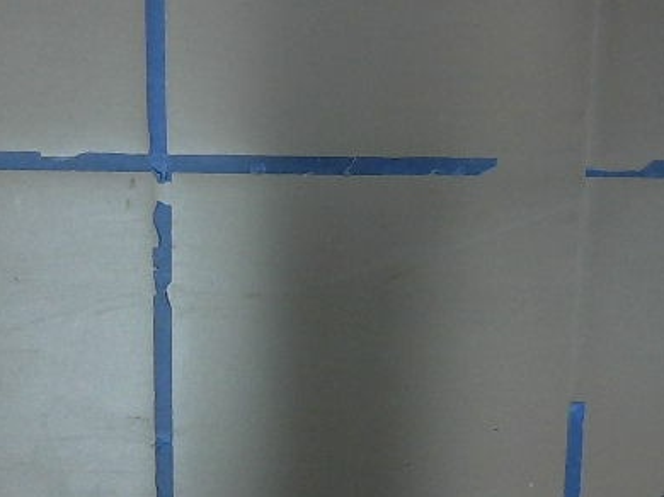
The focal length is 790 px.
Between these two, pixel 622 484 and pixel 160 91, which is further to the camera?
pixel 622 484

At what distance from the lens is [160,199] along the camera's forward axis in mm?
438

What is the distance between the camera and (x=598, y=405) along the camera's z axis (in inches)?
18.51

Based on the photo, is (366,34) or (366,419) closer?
(366,34)

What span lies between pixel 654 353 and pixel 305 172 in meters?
0.23

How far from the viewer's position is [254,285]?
1.470 feet

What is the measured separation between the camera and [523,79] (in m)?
0.44

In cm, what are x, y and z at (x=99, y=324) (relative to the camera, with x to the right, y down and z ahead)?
(-13.0, 4.2, 44.7)

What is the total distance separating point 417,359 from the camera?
0.46 metres

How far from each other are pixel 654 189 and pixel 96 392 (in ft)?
1.12

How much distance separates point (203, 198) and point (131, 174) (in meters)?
0.04

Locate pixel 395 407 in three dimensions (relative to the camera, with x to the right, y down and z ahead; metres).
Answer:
(0.037, 0.093, 0.464)

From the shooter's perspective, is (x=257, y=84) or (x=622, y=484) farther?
(x=622, y=484)

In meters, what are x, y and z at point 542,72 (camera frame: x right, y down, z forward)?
(0.118, -0.099, 0.437)

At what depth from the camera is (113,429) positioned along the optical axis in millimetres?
457

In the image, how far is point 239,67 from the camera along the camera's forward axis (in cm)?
42.9

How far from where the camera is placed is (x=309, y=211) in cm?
44.3

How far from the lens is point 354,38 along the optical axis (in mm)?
429

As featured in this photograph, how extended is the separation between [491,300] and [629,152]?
0.379 ft

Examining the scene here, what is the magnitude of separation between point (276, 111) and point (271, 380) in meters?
0.15

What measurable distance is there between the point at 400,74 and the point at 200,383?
20.9cm
